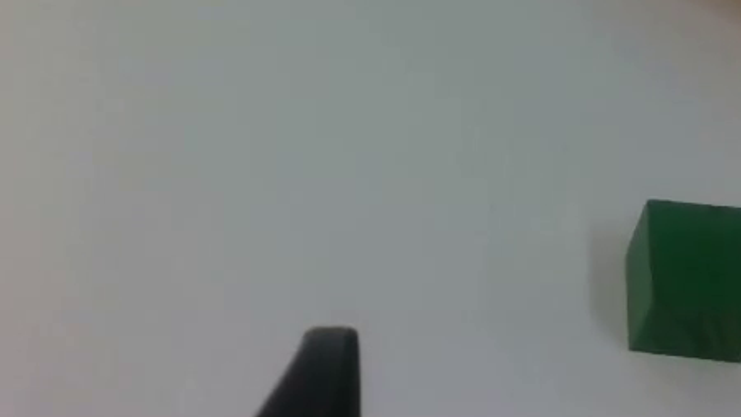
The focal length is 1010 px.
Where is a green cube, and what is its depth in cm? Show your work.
Pixel: (699, 262)
Endpoints: (693, 356), (707, 207)
Size in pixels = √((707 − 693)² + (356 − 207)²) = 150 px
True size ≈ 6.4 cm
Distance = focal length × true size ÷ size in pixels = 1010 × 6.4 ÷ 150 = 43.1 cm
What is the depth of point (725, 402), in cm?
42.9
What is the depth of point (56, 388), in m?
0.43
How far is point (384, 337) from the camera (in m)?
0.45
